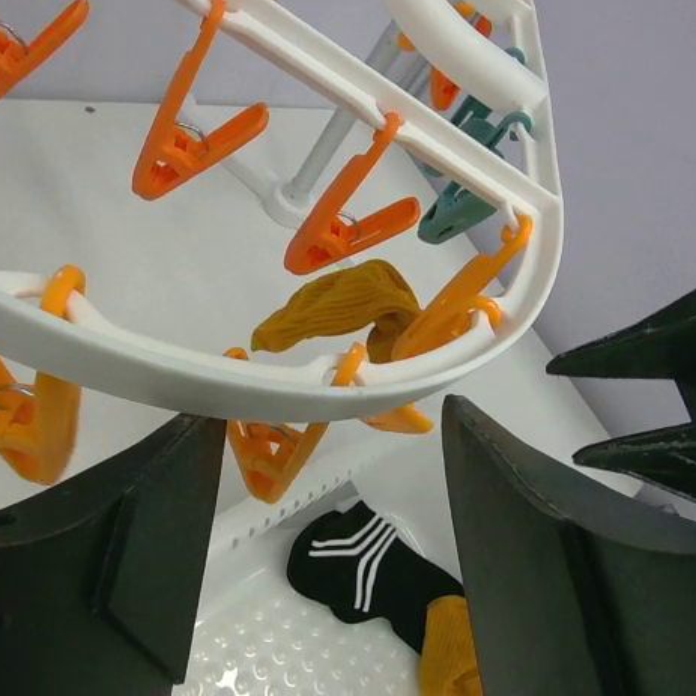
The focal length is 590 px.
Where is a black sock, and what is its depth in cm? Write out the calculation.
Location: (351, 564)
Edge pixels: (305, 528), (425, 619)
Size in pixels = sqrt((425 - 305)^2 + (619 - 528)^2) = 151 px
Real size ≈ 13.3 cm
Depth = focal length * real size / size in pixels = 590 * 13.3 / 151 = 52.0 cm
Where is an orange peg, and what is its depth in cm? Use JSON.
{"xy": [323, 241], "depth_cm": 21.9}
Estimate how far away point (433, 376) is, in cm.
14.1
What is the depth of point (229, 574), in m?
0.45
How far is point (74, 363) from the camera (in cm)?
9.5
